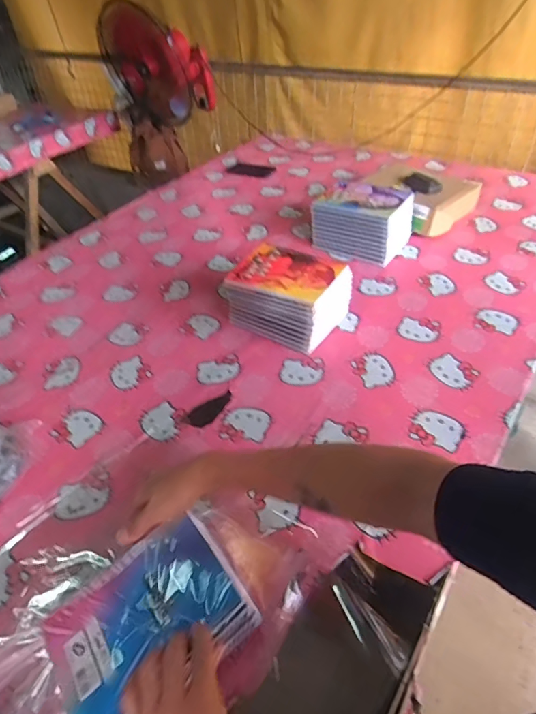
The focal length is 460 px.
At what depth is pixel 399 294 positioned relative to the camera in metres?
1.04

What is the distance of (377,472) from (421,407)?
392mm

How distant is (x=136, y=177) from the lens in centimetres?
248.5

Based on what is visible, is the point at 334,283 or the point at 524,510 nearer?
the point at 524,510

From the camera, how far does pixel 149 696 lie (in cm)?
39.6

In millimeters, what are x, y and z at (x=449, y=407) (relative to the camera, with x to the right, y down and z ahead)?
(308, 85, 779)

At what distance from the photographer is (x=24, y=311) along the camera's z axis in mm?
1089

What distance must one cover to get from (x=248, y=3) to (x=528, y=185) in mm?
1578

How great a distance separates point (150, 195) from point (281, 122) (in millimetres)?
1031

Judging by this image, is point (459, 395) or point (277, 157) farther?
point (277, 157)

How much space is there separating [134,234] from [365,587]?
1.14 m

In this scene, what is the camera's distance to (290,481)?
458 mm

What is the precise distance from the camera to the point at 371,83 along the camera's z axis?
1600 millimetres

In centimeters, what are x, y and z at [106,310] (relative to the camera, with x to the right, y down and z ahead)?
(-37.7, -10.9, 107.5)

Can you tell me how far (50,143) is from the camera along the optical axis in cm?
229.6

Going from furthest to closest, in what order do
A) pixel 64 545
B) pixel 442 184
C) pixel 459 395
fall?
pixel 442 184
pixel 459 395
pixel 64 545

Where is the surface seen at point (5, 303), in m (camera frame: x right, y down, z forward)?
(-0.637, -0.130, 1.114)

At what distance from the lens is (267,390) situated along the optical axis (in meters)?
0.84

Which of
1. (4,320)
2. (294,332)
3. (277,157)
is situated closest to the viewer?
(294,332)

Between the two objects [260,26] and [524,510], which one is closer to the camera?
[524,510]

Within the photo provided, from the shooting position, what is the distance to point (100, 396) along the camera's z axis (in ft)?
2.82

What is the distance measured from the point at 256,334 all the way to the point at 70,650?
1.999 feet

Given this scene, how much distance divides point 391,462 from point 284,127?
217.4 cm
